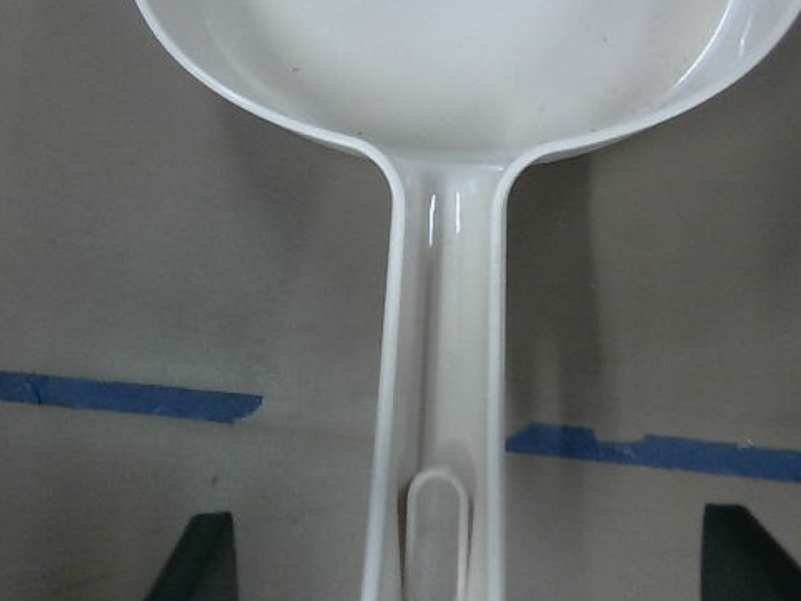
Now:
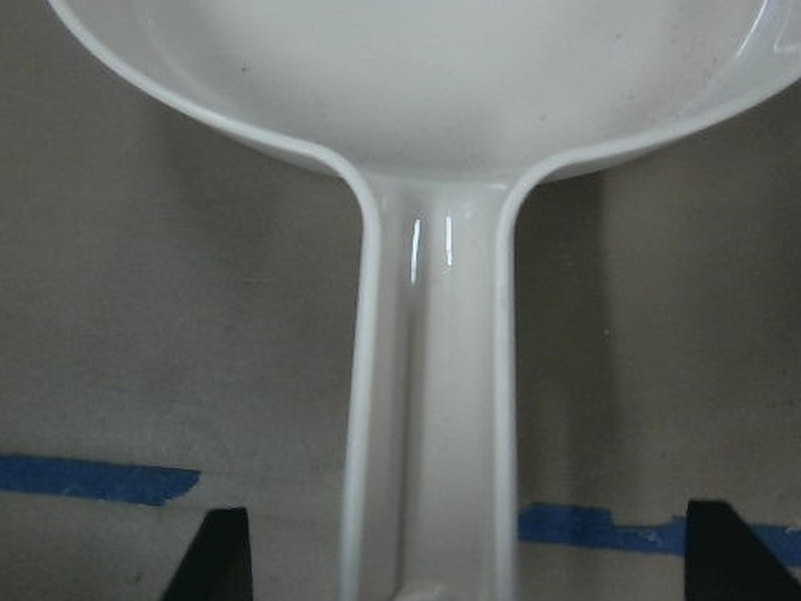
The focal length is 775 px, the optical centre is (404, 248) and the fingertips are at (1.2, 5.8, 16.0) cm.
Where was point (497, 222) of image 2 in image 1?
[493, 198]
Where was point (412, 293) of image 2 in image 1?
[429, 254]
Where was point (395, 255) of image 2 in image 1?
[416, 225]
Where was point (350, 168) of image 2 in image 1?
[381, 157]
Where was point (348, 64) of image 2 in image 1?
[380, 64]
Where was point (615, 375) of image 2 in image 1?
[599, 320]
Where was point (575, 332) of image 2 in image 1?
[565, 285]
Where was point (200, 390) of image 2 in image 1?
[262, 331]
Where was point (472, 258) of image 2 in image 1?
[475, 227]
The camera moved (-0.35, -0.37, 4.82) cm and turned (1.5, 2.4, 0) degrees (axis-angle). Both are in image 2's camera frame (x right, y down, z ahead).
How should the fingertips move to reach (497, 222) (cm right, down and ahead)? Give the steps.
In image 1: (493, 198)
Lens distortion: small
Without the rotation = (493, 198) rotated by (-1.5, -2.4, 0) degrees = (460, 219)
Parallax in x = 460 - 497 = -37 px
Pixels from centre = 460 - 404 = 56 px
Depth = (focal length · move right - pixels from centre · move ahead) / parallax = (775 · (-0.35) - 56 · 4.82) / (-37) = (-271.25 - 269.92) / (-37) = -541.17 / (-37) = 14.6 cm
Right of the camera = (x - centre x) · depth / focal length = (497 - 404) · 14.6 / 775 = 1.8 cm
Down from the camera = (y - centre y) · depth / focal length = (222 - 248) · 14.6 / 775 = -0.5 cm
From the fingertips = (right, down, depth) - fingertips = (1.8, -0.5, 14.6) - (1.2, 5.8, 16.0) = (0.6, -6.3, -1.4) cm
Would closing now pinch that exact spot? no
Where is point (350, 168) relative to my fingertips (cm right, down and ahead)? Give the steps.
In image 1: (381, 157)
Lens distortion: small
Without the rotation = (381, 157) rotated by (-1.5, -2.4, 0) degrees = (349, 177)
Parallax in y = 177 - 168 = 9 px, too small to triangulate
Depth by eye ≈ 15.1 cm
Right of the camera = (x - centre x) · depth / focal length = (350 - 404) · 15.1 / 775 = -1.1 cm
Down from the camera = (y - centre y) · depth / focal length = (168 - 248) · 15.1 / 775 = -1.6 cm
From the fingertips = (right, down, depth) - fingertips = (-1.1, -1.6, 15.1) - (1.2, 5.8, 16.0) = (-2.3, -7.4, -0.9) cm
Would closing now pinch that exact spot? no
